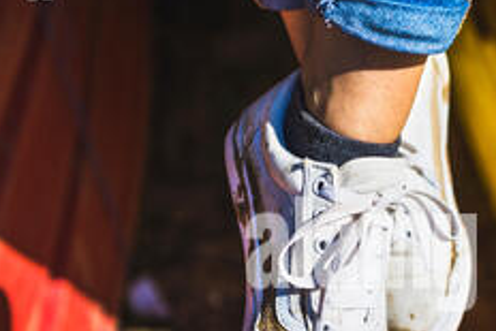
The shoe tongue @ 370,174 from the white shoelace @ 358,238, distance?
[A] 4 centimetres
[B] 9 centimetres
Answer:
A
Depth of the shoe tongue @ 370,174 from the viewer?
[A] 72 centimetres
[B] 146 centimetres
[C] 36 centimetres
Answer:
A
Give an estimate of the distance between the dirty white sneaker @ 315,295 and the rolled jeans cuff @ 385,18.
[A] 19 centimetres
[B] 10 centimetres
Answer:
A
Checking: how far is the black sock @ 326,137 from pixel 311,116?
[A] 3 centimetres
[B] 2 centimetres
Answer:
B
How far off is the dirty white sneaker @ 315,295 from whoever took this picture?
[A] 46 centimetres
[B] 74 centimetres
Answer:
B
Would you say the rolled jeans cuff @ 385,18 is behind pixel 259,193, depth-wise, from the camera's view?
[A] Yes
[B] No
Answer:
B
How long would a straight line from pixel 396,229 to pixel 259,193 be?
[A] 4 centimetres
[B] 15 centimetres
[C] 6 centimetres
[D] 10 centimetres
Answer:
D
